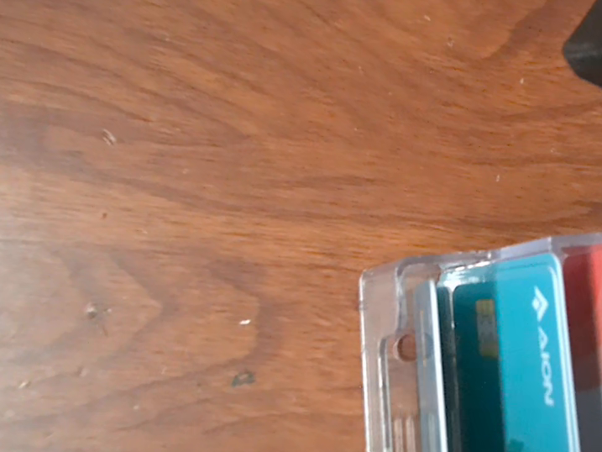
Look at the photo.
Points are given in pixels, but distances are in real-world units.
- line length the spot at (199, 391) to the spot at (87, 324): 2.9 cm
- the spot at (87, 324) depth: 14.9 cm
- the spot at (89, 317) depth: 14.9 cm
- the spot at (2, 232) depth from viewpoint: 15.3 cm
